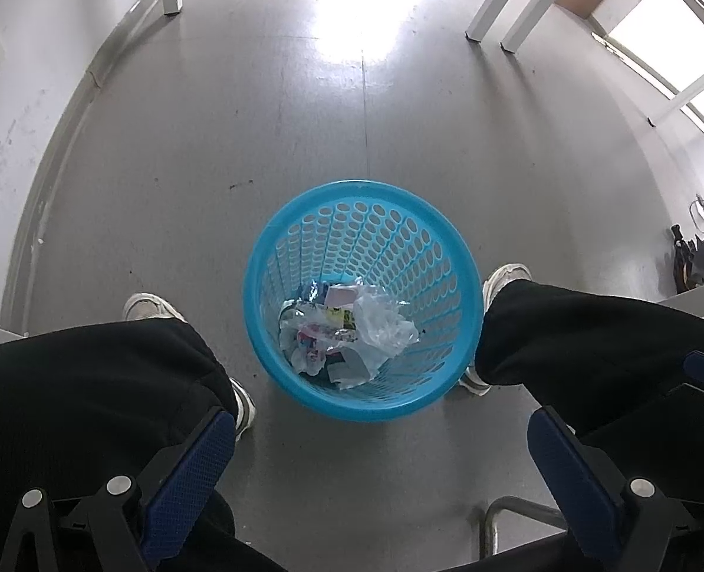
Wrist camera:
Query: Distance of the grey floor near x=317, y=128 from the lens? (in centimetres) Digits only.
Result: 74.3
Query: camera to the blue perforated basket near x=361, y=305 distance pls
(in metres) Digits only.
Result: 0.482
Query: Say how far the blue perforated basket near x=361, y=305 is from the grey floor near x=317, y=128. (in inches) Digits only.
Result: 18.3
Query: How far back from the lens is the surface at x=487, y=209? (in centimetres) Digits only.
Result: 76.7
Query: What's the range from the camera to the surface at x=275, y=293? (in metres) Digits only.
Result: 0.476
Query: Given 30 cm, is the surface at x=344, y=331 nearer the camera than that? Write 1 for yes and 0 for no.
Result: 0
